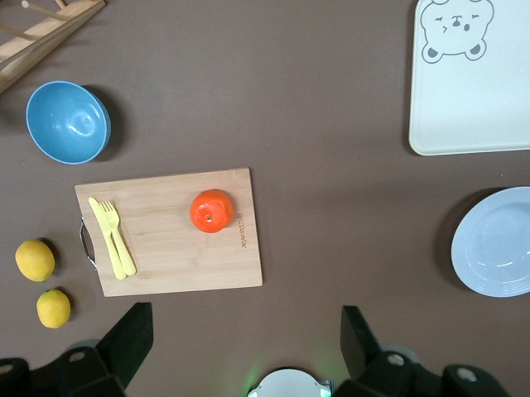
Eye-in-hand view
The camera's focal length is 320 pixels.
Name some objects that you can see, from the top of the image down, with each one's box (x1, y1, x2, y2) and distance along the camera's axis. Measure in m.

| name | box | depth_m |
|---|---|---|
| white bear tray | [409, 0, 530, 155] | 0.544 |
| wooden rack | [0, 0, 105, 93] | 0.511 |
| blue bowl | [26, 81, 111, 165] | 0.561 |
| wooden cutting board | [75, 169, 263, 296] | 0.633 |
| white plate | [451, 187, 530, 297] | 0.615 |
| yellow knife | [89, 198, 127, 280] | 0.637 |
| yellow fork | [100, 201, 137, 275] | 0.608 |
| yellow lemon | [15, 240, 55, 282] | 0.607 |
| yellow lemon | [36, 289, 71, 328] | 0.642 |

